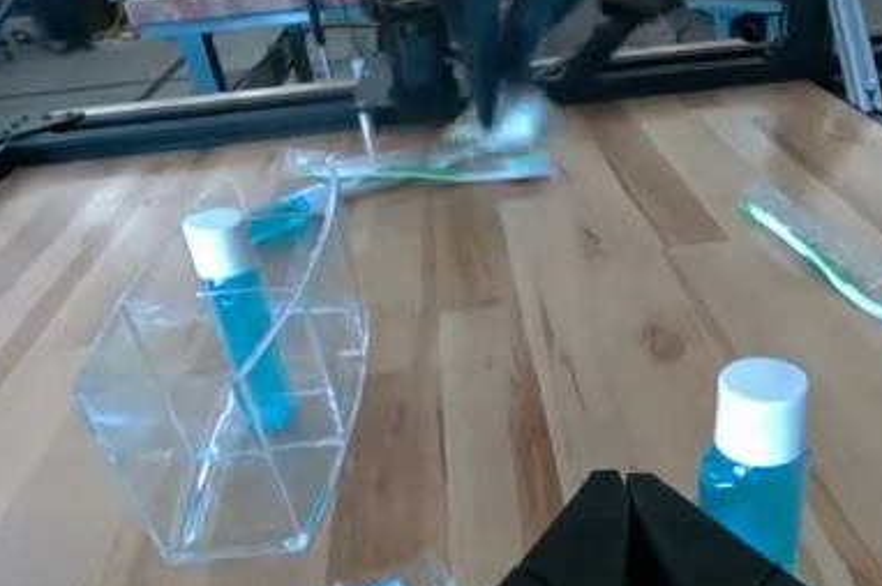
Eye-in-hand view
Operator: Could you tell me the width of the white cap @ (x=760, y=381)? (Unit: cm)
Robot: About 2.3 cm
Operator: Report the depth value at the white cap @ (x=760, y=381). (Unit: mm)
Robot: About 202 mm
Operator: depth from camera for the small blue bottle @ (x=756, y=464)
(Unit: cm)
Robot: About 20.3 cm
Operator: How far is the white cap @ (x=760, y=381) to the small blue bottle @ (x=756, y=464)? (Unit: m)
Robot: About 0.023 m
